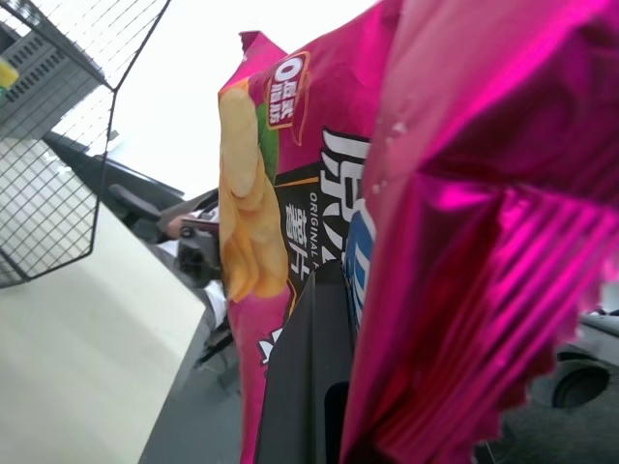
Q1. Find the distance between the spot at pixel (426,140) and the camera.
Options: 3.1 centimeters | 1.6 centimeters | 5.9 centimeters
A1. 5.9 centimeters

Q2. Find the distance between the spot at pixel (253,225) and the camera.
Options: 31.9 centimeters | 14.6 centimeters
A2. 14.6 centimeters

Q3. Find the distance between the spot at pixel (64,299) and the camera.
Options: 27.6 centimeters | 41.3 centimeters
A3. 41.3 centimeters

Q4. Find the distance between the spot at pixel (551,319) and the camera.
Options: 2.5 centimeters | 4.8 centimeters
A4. 4.8 centimeters

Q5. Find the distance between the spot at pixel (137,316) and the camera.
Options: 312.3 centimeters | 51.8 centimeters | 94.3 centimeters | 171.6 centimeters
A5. 51.8 centimeters

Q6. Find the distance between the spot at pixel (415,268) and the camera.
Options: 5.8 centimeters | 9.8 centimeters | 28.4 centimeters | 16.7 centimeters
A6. 5.8 centimeters

